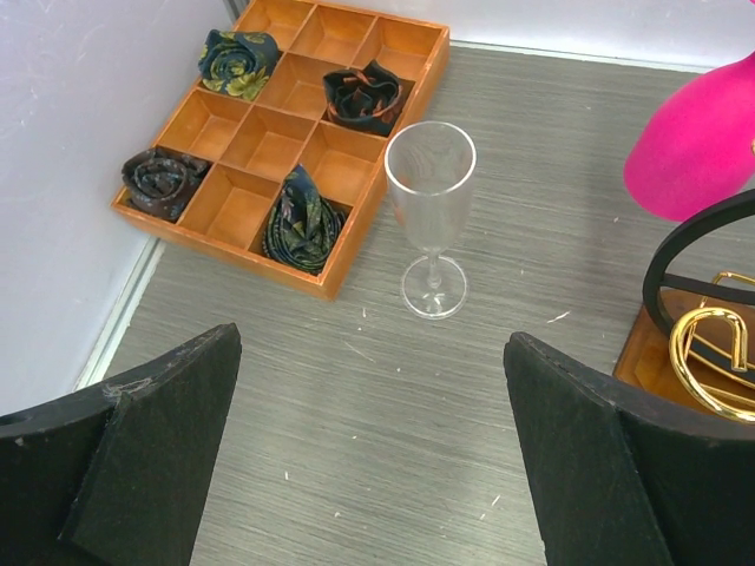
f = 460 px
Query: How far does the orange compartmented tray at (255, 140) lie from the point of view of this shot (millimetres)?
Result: The depth is 543 millimetres.
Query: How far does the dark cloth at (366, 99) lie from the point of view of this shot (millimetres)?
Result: The depth is 492 millimetres.
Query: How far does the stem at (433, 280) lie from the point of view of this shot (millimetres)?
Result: The depth is 462 millimetres.
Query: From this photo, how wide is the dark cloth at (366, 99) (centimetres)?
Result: The dark cloth at (366, 99): about 8.3 centimetres.
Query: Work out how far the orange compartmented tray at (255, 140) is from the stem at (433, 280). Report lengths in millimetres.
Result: 271 millimetres
